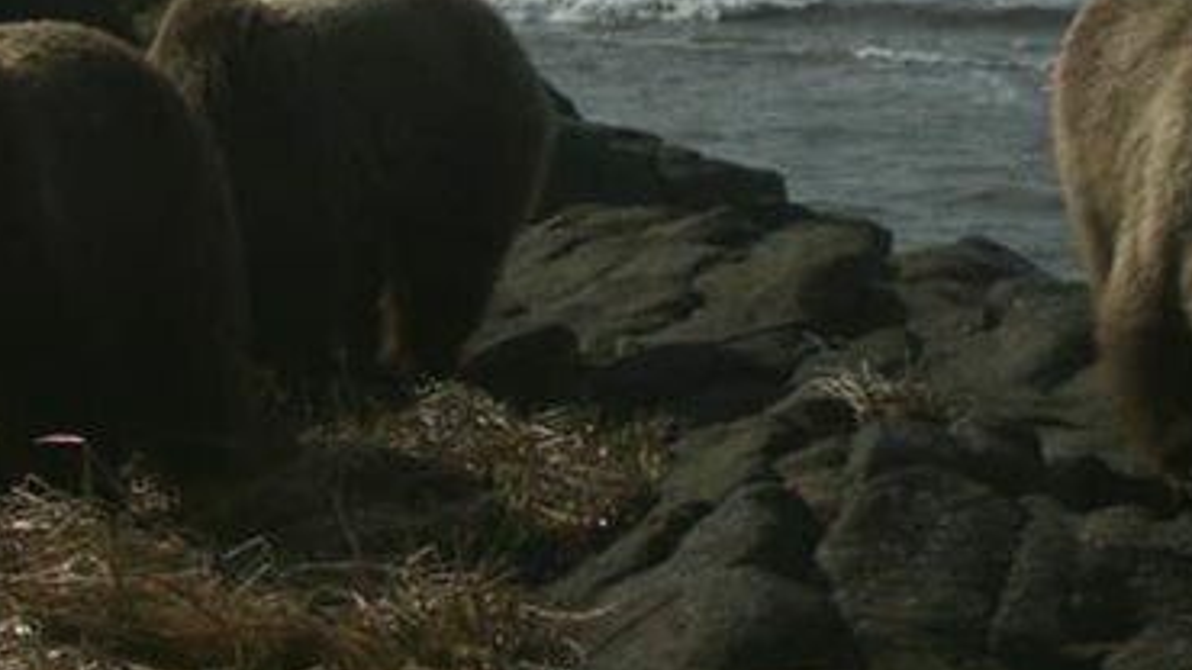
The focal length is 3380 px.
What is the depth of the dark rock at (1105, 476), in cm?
809.4
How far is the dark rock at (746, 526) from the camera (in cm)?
703.1
